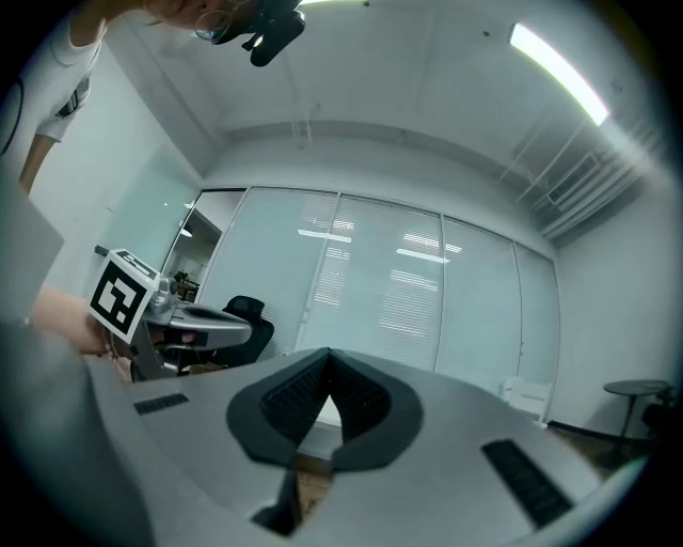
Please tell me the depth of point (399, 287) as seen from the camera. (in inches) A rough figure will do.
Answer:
51 in
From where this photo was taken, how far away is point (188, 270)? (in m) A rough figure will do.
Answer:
3.61 m
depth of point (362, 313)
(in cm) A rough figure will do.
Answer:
123 cm
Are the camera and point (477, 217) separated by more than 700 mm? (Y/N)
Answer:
Y
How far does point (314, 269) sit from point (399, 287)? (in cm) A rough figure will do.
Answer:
73 cm
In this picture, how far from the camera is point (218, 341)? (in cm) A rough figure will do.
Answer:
16 cm
